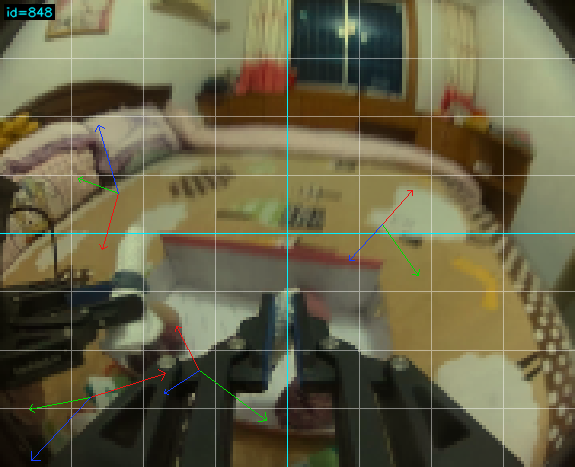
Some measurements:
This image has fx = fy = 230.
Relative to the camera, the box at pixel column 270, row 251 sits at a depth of 24 cm.
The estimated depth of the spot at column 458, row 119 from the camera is 144 cm.
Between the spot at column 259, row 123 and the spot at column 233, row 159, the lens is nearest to the spot at column 233, row 159.
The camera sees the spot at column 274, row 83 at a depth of 197 cm.
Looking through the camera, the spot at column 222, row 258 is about 26 cm away.
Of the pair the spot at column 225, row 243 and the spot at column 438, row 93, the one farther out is the spot at column 438, row 93.
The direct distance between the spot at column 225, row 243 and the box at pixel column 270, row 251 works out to 5 cm.
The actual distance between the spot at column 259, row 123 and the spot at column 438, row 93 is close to 198 cm.
